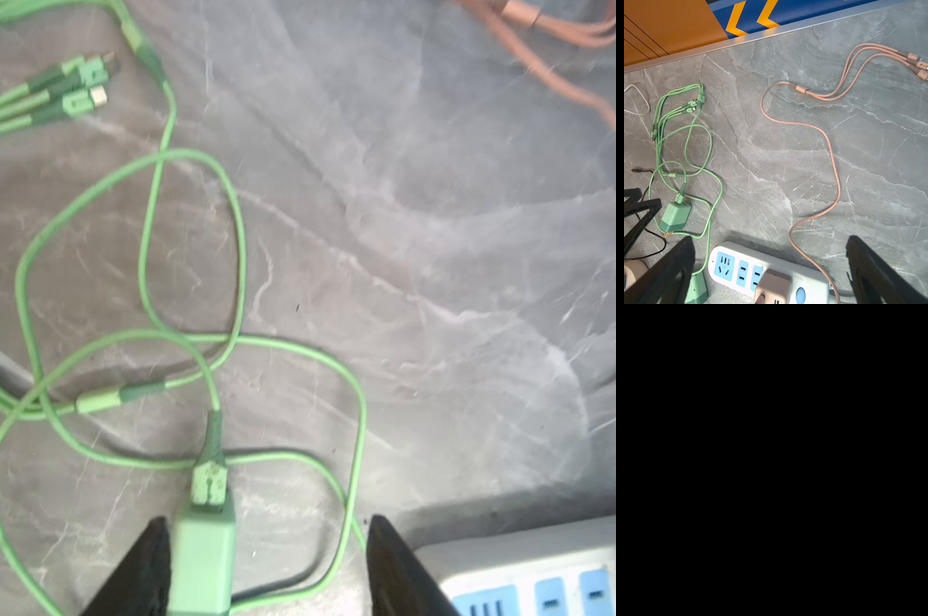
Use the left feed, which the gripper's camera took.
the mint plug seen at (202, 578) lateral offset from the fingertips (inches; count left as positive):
+1
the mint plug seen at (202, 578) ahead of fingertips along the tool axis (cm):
3
